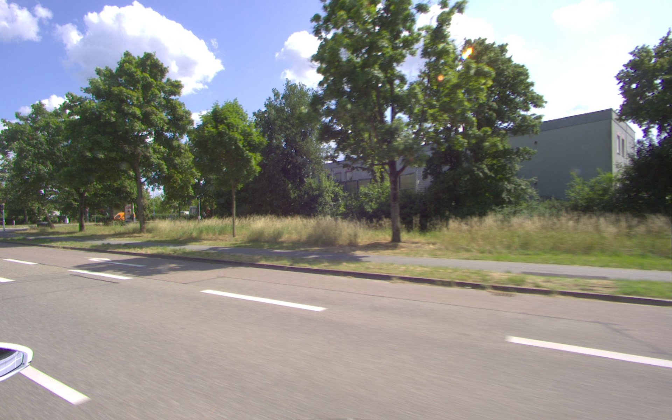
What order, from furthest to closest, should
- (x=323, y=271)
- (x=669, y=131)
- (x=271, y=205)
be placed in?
1. (x=271, y=205)
2. (x=669, y=131)
3. (x=323, y=271)

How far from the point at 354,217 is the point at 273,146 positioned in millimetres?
16944

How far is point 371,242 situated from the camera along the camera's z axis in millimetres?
16418

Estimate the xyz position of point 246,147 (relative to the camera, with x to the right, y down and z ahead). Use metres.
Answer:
(-5.28, -3.86, 20.11)

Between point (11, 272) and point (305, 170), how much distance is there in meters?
31.4

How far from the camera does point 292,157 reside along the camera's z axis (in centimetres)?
4332

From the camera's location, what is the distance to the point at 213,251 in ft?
50.5

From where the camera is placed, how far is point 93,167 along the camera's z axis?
74.9 feet

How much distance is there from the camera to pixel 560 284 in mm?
7542

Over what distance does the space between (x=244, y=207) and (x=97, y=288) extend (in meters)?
33.3

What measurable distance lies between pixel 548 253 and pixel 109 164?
27.4 metres

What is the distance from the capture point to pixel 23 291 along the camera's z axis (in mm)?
7434

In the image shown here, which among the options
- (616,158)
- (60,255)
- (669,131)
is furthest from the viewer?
(616,158)

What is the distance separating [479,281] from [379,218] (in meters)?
19.2

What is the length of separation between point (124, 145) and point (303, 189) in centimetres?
1809

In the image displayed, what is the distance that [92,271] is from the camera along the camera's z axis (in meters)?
10.4

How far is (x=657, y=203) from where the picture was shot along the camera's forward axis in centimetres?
2085

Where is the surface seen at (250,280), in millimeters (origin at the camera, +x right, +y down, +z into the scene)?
(-2228, 1579, 8846)

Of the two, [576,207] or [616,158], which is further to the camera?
[616,158]

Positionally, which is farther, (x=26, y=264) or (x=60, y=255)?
(x=60, y=255)

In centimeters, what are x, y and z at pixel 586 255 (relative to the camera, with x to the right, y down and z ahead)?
(805, 120, 1108)

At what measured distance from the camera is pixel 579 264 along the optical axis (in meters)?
9.91

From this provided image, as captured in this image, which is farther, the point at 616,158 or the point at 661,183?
the point at 616,158
